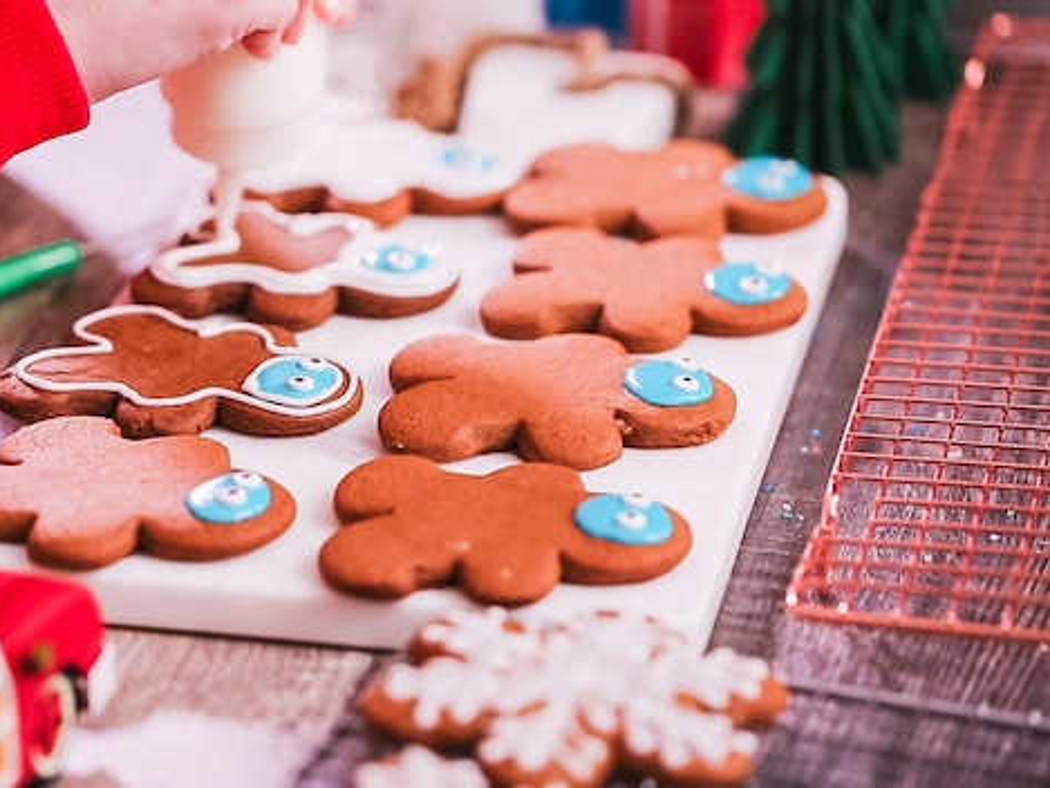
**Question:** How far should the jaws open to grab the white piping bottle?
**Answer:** The width across the white piping bottle works out to 5.5cm.

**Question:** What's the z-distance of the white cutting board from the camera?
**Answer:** The camera depth at the white cutting board is 73.8cm.

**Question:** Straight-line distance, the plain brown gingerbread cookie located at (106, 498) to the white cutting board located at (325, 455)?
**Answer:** The 3D distance between the plain brown gingerbread cookie located at (106, 498) and the white cutting board located at (325, 455) comes to 6.9cm.

